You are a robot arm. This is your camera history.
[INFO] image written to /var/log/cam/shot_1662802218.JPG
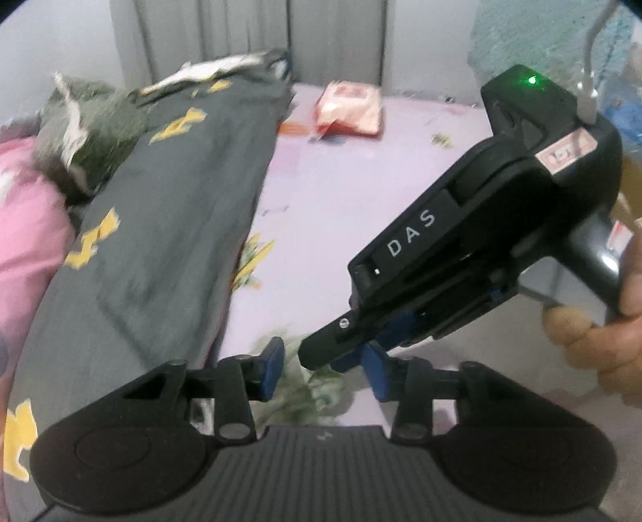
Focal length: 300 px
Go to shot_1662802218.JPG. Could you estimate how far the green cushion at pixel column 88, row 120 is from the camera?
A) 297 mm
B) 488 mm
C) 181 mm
A) 297 mm
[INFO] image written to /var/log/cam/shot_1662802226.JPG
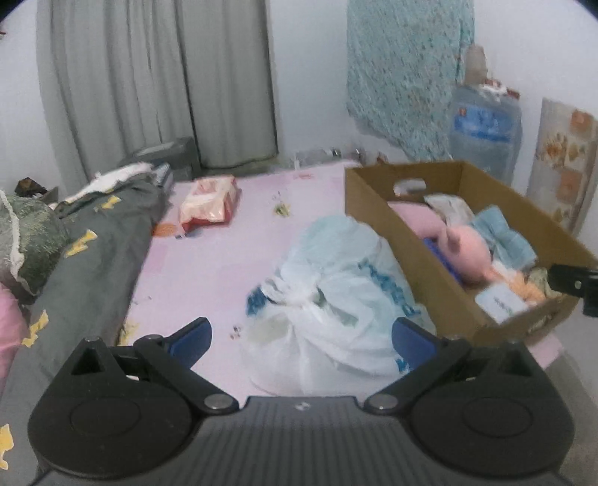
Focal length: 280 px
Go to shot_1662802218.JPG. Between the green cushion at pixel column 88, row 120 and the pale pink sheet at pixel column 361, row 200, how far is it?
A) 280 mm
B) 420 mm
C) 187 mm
B) 420 mm
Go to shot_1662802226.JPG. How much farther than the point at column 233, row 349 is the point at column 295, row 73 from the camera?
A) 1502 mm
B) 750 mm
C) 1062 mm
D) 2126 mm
A) 1502 mm
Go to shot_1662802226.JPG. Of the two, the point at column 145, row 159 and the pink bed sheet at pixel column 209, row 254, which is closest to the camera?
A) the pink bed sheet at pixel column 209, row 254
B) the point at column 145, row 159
A) the pink bed sheet at pixel column 209, row 254
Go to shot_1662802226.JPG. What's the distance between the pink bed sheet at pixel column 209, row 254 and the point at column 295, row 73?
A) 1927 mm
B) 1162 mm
A) 1927 mm
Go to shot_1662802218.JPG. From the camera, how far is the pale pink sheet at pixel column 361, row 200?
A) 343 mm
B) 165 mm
A) 343 mm
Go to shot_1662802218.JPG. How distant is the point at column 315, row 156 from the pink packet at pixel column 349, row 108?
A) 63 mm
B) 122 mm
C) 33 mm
B) 122 mm
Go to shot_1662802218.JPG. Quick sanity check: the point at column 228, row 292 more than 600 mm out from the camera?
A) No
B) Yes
A) No
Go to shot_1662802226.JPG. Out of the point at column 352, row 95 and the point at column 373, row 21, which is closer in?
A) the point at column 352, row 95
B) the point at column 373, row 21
B) the point at column 373, row 21
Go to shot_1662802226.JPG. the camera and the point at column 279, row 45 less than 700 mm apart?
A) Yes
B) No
B) No
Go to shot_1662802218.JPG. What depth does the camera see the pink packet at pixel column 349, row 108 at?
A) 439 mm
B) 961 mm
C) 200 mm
A) 439 mm
